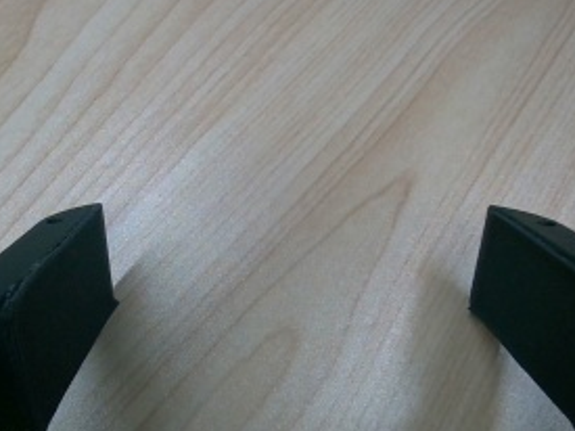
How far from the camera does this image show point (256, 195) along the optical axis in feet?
0.37

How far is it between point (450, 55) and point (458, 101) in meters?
0.02

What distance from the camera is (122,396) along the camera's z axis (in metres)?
0.09

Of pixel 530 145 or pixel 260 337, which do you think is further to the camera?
pixel 530 145

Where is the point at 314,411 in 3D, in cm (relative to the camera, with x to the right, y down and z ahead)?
(0.5, 3.9, 9.1)

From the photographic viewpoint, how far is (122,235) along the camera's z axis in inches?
4.15

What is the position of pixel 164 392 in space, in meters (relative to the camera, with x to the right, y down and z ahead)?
(-0.025, 0.036, 0.090)

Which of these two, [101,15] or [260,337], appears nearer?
[260,337]

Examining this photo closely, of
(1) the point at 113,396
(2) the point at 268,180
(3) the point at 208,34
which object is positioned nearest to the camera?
(1) the point at 113,396

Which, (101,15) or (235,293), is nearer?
(235,293)

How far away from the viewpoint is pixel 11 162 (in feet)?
0.37

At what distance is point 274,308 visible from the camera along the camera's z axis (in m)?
0.10

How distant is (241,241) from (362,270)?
0.03 meters

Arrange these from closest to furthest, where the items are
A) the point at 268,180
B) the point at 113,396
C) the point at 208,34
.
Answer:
the point at 113,396, the point at 268,180, the point at 208,34

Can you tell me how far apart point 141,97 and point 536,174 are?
0.11 meters

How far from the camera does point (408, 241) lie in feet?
0.36

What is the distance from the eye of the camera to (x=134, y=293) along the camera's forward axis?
3.90 inches

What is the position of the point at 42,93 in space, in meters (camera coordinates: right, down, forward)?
(-0.069, -0.035, 0.124)

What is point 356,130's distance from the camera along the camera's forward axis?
0.405 ft

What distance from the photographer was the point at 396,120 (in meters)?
0.13

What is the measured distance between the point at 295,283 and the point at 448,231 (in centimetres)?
3.9

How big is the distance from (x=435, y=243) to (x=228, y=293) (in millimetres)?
50

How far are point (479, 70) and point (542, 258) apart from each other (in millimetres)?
78
